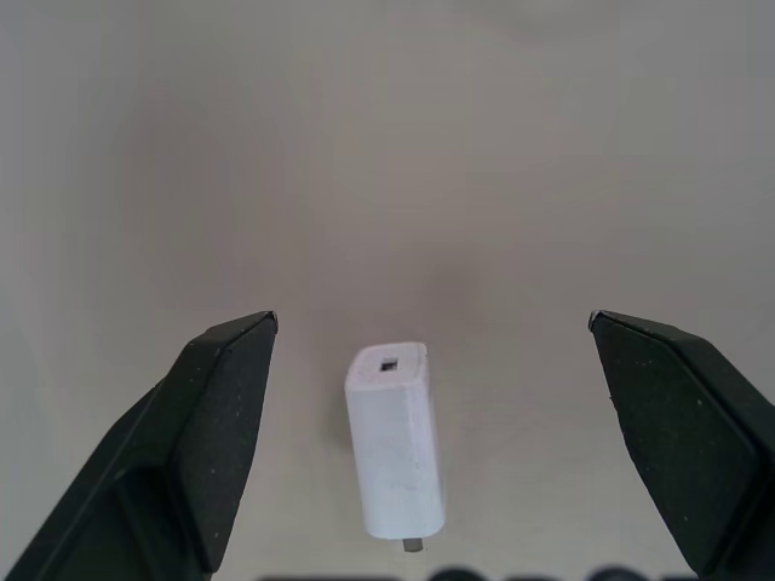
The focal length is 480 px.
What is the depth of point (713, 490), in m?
0.065
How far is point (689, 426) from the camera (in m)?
0.070
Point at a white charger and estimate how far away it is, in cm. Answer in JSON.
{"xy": [394, 442], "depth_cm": 14.3}
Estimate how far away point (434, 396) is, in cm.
15.8
